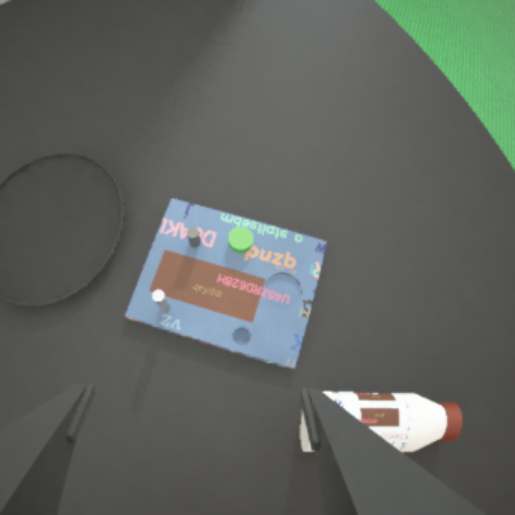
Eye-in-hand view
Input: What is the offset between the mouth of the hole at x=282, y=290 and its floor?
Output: 0.003 m
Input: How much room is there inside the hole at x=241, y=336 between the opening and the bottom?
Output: 0.005 m
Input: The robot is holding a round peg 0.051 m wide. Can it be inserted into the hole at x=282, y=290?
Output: no
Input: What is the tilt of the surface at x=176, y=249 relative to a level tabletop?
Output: 0°
